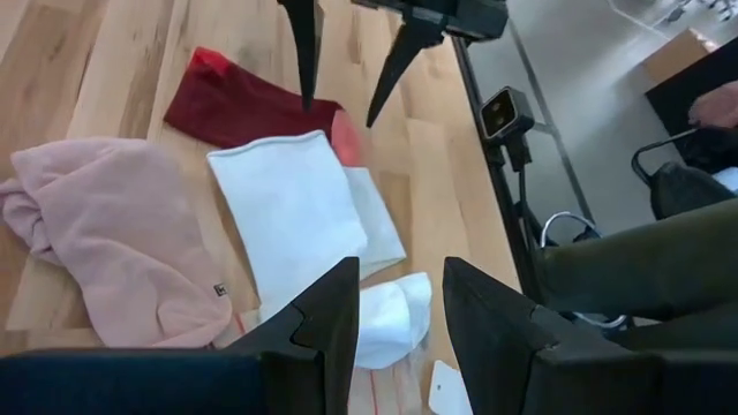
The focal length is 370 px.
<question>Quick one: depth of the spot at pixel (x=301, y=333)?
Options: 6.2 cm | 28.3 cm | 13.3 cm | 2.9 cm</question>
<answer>6.2 cm</answer>
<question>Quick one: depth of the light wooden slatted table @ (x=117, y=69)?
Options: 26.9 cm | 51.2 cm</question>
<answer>26.9 cm</answer>
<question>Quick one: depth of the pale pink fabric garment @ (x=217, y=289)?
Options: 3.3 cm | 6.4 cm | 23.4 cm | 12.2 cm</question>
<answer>23.4 cm</answer>
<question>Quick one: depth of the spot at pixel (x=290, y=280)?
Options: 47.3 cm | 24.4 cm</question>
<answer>24.4 cm</answer>
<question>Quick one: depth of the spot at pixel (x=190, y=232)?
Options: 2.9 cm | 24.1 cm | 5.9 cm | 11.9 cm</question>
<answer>24.1 cm</answer>
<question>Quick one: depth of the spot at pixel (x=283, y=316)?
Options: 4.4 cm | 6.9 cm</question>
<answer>6.9 cm</answer>
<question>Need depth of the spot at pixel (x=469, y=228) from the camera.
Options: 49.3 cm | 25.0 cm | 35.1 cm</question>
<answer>35.1 cm</answer>
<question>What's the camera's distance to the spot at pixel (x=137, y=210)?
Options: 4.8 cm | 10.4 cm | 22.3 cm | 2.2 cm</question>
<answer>22.3 cm</answer>
